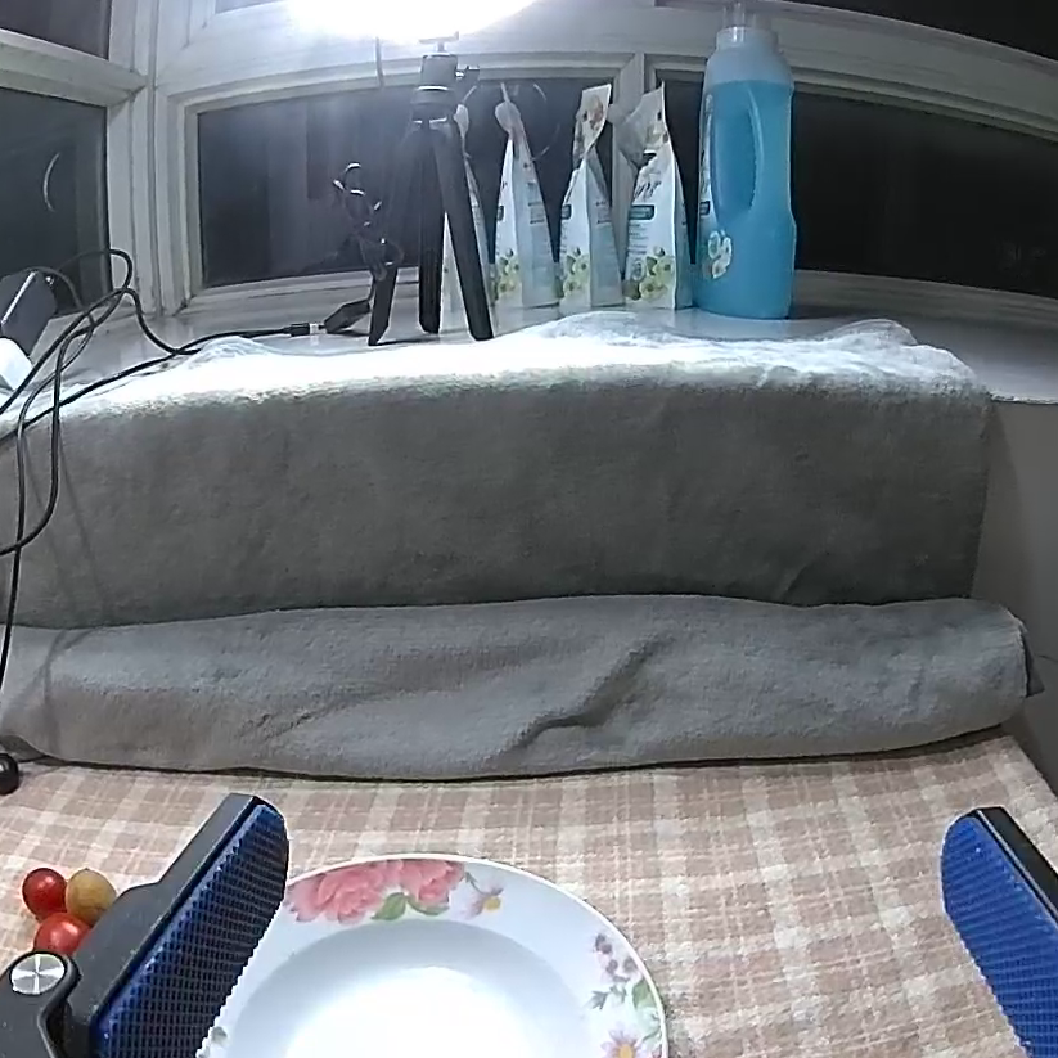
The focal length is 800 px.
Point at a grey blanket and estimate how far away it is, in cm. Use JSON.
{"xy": [656, 679], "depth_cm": 40.3}
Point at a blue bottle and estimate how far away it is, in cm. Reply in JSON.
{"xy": [748, 88], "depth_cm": 58.5}
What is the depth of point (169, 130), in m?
0.892
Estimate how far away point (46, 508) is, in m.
0.371
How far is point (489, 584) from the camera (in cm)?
42.0
